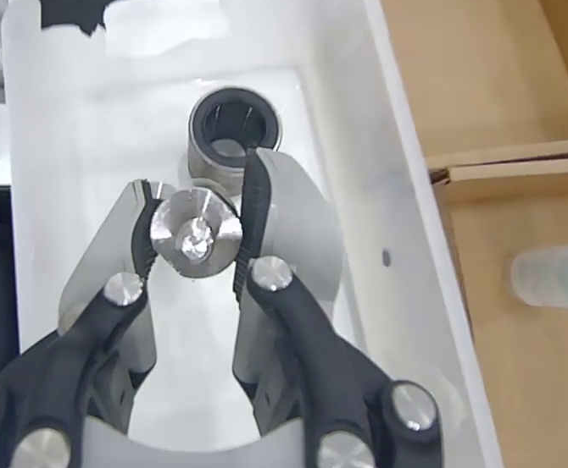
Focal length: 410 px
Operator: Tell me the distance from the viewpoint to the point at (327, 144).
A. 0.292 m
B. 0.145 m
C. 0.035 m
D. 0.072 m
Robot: A
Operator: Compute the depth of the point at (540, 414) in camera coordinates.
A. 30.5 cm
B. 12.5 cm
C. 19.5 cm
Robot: A
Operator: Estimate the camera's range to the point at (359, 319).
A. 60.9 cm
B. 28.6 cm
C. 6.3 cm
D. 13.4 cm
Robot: B
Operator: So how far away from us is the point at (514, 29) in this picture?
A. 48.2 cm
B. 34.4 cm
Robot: B
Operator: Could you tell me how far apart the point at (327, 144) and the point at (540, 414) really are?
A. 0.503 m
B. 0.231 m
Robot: B
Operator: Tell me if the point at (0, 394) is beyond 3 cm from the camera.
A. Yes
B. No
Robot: A
